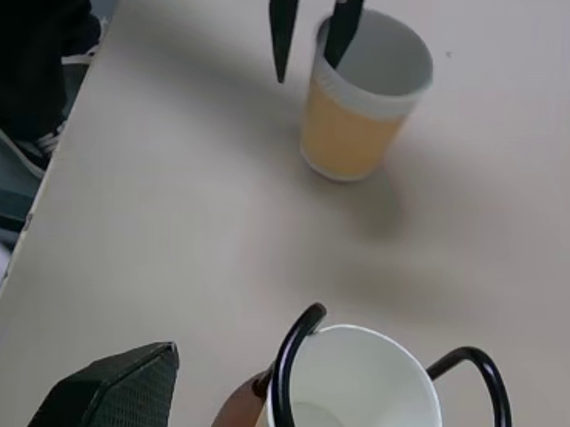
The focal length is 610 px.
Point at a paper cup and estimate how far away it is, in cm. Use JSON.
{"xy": [359, 102], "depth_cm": 33.2}
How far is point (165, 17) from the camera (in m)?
0.417
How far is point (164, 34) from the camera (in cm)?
41.0
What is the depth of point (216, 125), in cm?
38.9
